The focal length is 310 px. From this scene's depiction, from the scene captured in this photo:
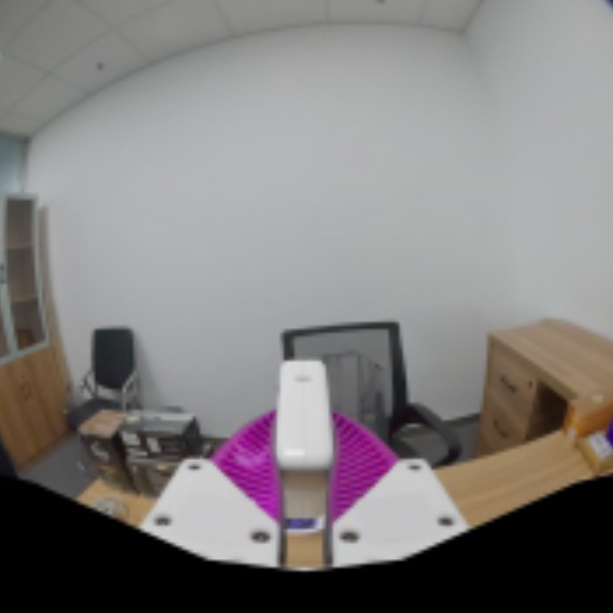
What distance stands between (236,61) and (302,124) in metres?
0.633

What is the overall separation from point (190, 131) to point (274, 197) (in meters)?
0.655

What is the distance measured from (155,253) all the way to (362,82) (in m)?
1.498

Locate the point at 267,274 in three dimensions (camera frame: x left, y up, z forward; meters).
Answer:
(0.194, 0.158, 1.535)

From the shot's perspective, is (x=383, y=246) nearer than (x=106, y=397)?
Yes

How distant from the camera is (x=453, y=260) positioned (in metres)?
1.456

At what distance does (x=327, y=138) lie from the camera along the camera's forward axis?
139.2cm

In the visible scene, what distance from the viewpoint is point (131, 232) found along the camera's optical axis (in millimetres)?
1550

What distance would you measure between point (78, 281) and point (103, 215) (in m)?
0.494

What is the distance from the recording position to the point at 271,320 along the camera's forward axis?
1.574 meters

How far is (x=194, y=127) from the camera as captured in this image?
141.9 cm

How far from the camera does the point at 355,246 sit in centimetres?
148.2

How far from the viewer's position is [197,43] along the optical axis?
1.282 metres

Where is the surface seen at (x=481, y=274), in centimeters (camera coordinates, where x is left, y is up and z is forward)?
(-94.5, 16.1, 145.6)

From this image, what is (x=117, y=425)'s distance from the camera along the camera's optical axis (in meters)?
0.435

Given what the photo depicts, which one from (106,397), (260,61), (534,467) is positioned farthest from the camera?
(106,397)

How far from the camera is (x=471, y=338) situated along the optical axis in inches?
59.78

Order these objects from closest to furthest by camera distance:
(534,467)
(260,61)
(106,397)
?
(534,467), (260,61), (106,397)

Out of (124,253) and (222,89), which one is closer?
(222,89)

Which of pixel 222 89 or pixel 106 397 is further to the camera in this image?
pixel 106 397

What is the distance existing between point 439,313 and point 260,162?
1214 millimetres

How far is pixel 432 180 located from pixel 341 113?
58.8 centimetres

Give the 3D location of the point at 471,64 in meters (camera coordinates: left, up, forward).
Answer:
(-1.032, 1.481, 1.211)
